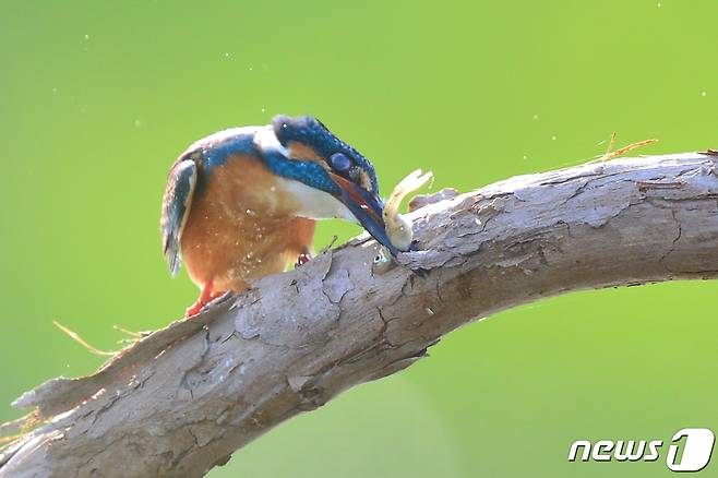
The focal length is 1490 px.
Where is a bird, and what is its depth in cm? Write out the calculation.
Position in the image: (261, 202)
Edge pixels: (163, 241), (368, 160)
Apparent span = √((368 − 163)² + (241 − 160)²) = 220 px
True span ≈ 9.3 cm
Depth = focal length × true span / apparent span = 1490 × 9.3 / 220 = 63.0 cm
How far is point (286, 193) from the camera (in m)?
0.61
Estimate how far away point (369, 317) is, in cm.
50.4
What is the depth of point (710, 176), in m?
0.48
